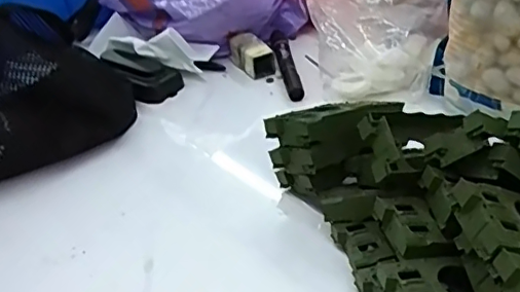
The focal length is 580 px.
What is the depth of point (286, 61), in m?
0.600
